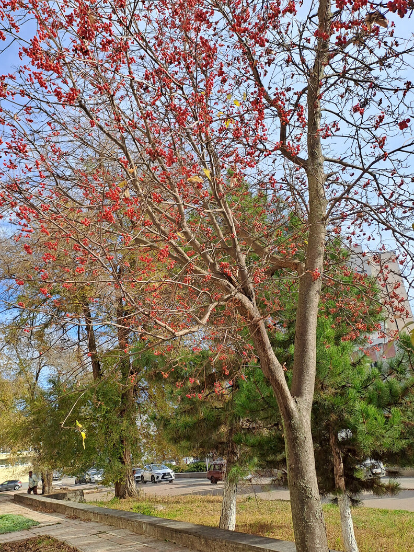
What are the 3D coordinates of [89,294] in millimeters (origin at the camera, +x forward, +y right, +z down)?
(11770, -3177, 487)

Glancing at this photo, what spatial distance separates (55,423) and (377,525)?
8.89 meters

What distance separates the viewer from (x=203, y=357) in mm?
7801

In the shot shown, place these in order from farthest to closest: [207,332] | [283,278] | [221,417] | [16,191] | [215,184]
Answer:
[221,417] → [207,332] → [283,278] → [215,184] → [16,191]

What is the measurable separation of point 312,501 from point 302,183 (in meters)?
3.54

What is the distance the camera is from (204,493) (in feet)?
59.8

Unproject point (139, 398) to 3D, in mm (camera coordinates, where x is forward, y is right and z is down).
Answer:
(13881, -2155, 3887)

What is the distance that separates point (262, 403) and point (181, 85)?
4.25 meters

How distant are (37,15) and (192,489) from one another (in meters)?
21.7

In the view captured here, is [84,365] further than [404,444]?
No

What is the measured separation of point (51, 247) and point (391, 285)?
12.7 ft

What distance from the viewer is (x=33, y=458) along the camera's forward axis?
56.0 feet

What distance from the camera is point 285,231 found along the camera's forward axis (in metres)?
7.41

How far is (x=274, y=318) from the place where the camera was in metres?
6.75

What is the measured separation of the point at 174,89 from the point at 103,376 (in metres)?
2.95

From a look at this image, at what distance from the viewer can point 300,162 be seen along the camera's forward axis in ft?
16.0

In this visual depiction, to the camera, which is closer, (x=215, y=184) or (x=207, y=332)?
(x=215, y=184)

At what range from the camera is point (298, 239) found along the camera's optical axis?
18.8ft

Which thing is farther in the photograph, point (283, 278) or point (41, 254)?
point (41, 254)

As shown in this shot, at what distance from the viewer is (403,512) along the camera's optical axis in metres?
10.7

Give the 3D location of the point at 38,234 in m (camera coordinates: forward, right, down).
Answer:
(5.28, -2.03, -0.50)

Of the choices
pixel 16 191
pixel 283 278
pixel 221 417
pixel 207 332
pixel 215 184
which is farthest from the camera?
pixel 221 417

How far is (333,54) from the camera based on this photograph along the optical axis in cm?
470
